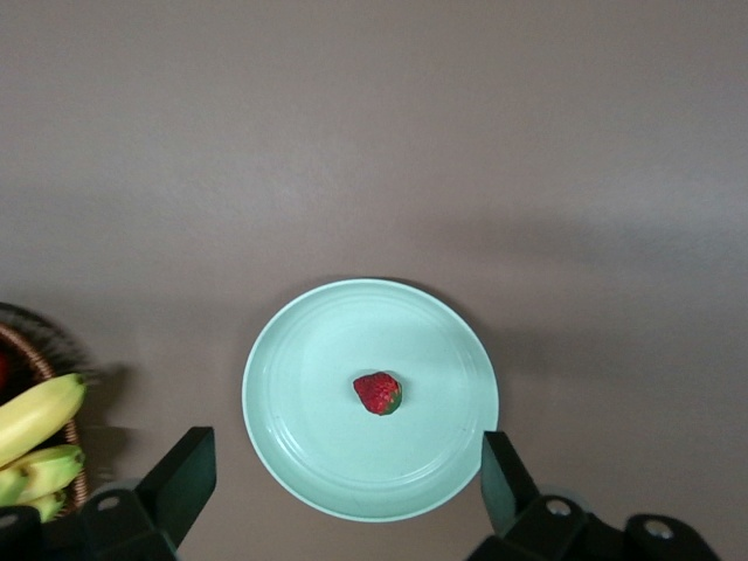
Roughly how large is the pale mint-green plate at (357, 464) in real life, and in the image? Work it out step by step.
Actual span ≈ 19.8 cm
Opposite edges: (243, 400), (497, 400)
Span in pixels = 497 − 243 = 254 px
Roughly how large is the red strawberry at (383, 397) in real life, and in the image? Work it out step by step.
Actual span ≈ 3.1 cm
Opposite edges: (370, 375), (391, 411)
Span in pixels = √((391 − 370)² + (411 − 375)²) = 42 px
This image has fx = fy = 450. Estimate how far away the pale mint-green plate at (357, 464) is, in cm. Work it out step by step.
Distance = focal length × actual span / span in pixels = 450 × 19.8 / 254 = 35.1 cm
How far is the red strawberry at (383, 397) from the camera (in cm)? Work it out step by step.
Distance = focal length × actual span / span in pixels = 450 × 3.1 / 42 = 33.2 cm
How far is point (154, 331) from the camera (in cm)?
38.1
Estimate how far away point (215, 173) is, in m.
0.355
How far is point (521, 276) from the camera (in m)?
0.347
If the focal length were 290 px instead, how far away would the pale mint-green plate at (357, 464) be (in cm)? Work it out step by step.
Distance = focal length × actual span / span in pixels = 290 × 19.8 / 254 = 22.6 cm
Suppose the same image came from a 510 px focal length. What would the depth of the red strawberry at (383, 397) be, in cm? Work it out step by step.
Distance = focal length × actual span / span in pixels = 510 × 3.1 / 42 = 37.6 cm
